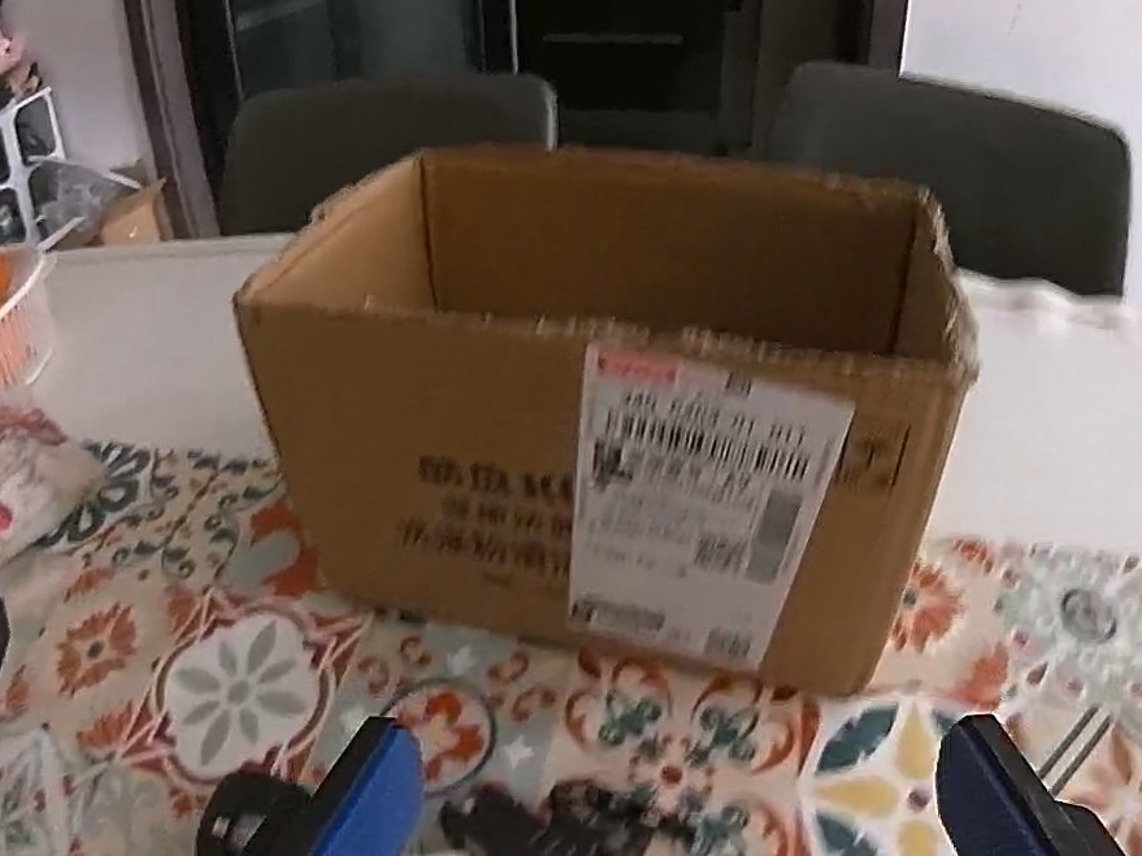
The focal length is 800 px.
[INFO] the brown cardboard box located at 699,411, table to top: 15.3 cm
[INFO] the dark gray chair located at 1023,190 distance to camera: 68.3 cm
